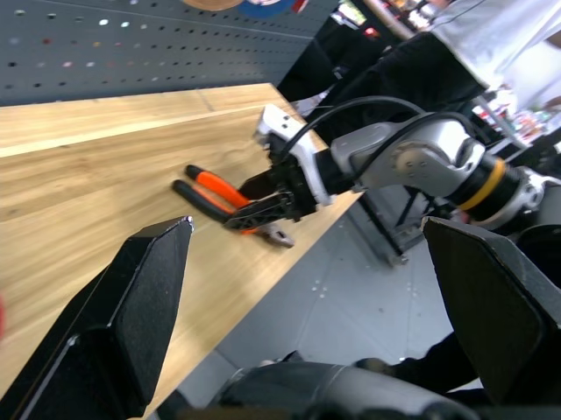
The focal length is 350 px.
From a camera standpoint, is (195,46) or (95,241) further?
(195,46)

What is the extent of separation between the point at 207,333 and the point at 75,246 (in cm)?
13.3

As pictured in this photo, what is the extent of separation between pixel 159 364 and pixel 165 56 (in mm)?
452

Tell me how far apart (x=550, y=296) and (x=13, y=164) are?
36.0 cm

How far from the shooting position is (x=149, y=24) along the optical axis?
38.4 centimetres

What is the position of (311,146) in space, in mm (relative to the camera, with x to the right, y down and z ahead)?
(33, -65, 353)

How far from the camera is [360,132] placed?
1.147ft

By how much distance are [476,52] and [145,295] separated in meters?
1.277

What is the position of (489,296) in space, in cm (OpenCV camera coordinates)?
(4.6, 1.9, 7.5)

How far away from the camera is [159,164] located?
385 mm

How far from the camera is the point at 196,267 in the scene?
341 millimetres

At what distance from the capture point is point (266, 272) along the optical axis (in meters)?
0.387

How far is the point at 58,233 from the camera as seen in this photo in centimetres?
27.8

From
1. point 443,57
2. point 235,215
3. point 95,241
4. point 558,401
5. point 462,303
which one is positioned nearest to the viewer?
point 558,401

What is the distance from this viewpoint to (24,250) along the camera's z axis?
25.7 centimetres

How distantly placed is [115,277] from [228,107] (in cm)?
50.5

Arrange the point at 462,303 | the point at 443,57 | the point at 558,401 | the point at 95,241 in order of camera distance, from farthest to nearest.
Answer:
the point at 443,57
the point at 95,241
the point at 462,303
the point at 558,401

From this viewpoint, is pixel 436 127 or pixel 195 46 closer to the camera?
pixel 436 127

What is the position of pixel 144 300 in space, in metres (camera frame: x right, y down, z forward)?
(-0.028, 0.019, 0.071)

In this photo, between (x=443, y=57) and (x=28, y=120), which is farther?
(x=443, y=57)

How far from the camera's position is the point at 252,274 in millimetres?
375

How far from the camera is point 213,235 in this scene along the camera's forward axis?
376 mm

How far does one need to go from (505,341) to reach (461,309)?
0.016m
